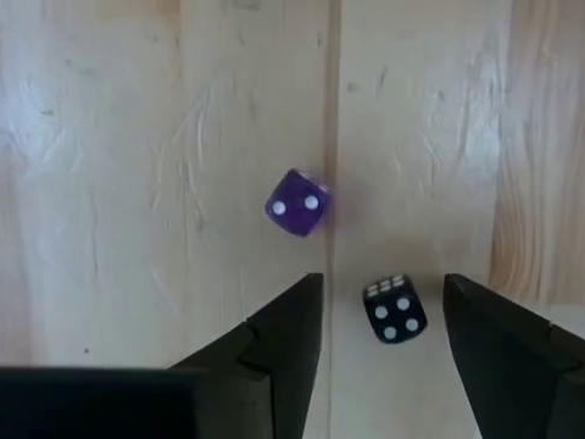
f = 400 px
(1) Measure how far the small black die at <394, 310> is from the gripper's fingertips. [mm]
Solution: 8 mm
(2) sideways move needed to align with the small purple die at <297, 204>? [mm]
Solution: left 23 mm
(3) how far is the small purple die at <297, 204> off the gripper line vertically in the hand cam
[mm]
Solution: up 25 mm
